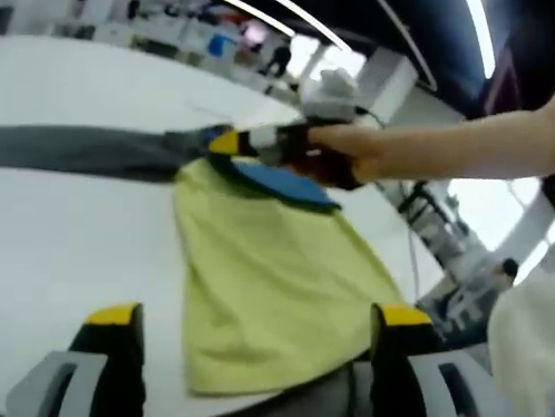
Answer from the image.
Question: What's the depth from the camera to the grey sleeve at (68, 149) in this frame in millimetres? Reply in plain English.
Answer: Around 194 millimeters.

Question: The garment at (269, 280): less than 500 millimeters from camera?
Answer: Yes.

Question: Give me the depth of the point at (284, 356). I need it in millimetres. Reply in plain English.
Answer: Approximately 175 millimeters.

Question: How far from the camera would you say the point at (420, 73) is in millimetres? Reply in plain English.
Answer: It's roughly 3722 millimeters from the lens.

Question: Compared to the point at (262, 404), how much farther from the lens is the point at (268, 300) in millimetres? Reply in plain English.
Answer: 80 millimeters behind.

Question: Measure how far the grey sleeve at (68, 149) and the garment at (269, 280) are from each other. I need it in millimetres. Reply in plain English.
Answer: approx 282 millimeters

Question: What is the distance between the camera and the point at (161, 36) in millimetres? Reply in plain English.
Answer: Around 1625 millimeters.

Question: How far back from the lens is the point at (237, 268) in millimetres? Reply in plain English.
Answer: About 225 millimeters from the camera.

